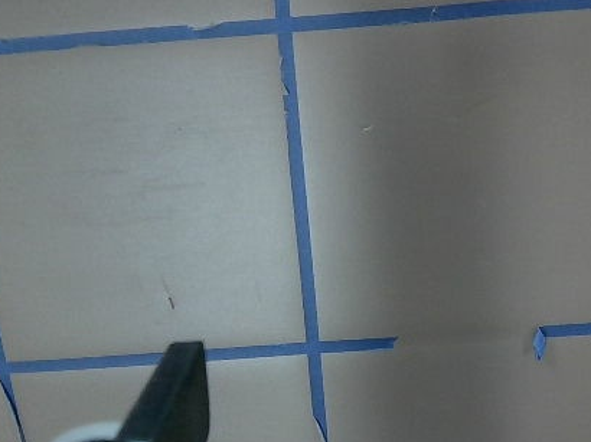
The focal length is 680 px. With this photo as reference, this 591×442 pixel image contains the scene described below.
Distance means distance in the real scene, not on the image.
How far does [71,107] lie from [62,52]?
0.037 metres

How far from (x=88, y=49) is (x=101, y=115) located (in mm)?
45

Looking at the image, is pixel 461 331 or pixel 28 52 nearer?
pixel 28 52

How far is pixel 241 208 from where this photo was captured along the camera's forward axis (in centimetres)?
48.4

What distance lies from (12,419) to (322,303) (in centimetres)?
26.2

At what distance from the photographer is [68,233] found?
1.647ft

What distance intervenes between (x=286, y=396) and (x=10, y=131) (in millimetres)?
276

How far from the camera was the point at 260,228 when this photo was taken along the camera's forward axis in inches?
19.20

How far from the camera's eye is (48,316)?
52.3 cm

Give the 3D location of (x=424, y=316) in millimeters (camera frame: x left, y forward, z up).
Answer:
(-96, 496, -70)

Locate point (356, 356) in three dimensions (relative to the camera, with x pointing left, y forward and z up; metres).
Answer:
(-0.046, 0.511, -0.102)

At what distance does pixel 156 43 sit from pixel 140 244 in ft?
0.468

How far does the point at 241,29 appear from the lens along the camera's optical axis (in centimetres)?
44.8

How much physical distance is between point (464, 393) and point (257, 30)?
308 millimetres

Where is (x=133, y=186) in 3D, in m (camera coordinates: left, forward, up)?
(0.113, 0.487, 0.025)

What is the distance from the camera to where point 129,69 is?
46.3 cm

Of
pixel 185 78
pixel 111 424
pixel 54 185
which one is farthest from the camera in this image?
pixel 111 424

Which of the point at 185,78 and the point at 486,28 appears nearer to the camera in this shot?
the point at 486,28

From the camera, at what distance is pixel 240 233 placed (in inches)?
19.30

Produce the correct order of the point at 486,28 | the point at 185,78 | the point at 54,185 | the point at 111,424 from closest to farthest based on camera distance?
the point at 486,28 → the point at 185,78 → the point at 54,185 → the point at 111,424

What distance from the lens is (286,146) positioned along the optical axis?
468 millimetres

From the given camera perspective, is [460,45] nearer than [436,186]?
Yes

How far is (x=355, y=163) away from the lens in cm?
46.7
